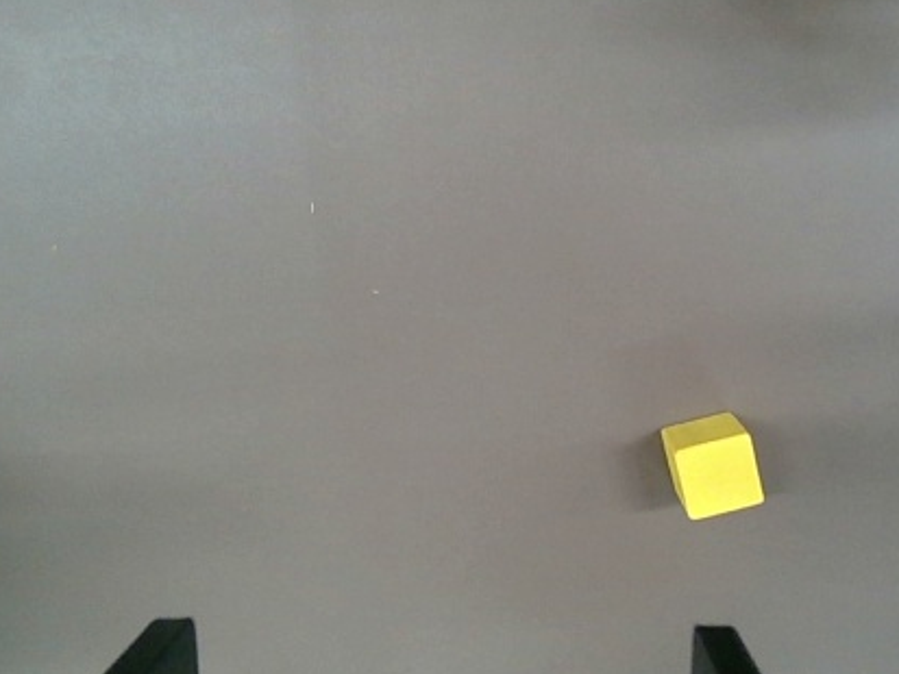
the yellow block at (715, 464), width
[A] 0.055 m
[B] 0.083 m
[A]
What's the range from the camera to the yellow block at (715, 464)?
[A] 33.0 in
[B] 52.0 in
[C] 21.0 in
[C]
